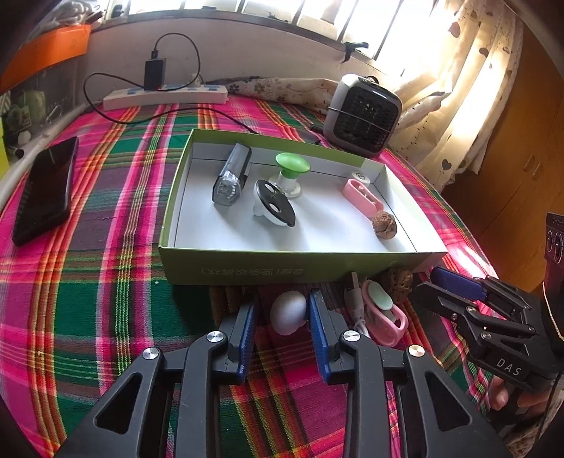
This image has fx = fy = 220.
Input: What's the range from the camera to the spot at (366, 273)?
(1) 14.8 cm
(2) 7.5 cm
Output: (1)
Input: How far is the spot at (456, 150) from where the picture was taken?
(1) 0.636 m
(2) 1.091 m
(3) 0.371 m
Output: (1)
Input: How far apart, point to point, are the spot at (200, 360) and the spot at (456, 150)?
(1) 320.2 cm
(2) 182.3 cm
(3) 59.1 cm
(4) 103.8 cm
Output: (4)
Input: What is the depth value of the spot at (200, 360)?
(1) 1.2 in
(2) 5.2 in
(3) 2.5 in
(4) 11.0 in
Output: (3)
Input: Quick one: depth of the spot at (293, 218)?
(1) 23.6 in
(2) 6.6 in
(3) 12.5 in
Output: (2)
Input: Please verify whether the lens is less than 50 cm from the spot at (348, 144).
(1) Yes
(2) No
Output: (1)
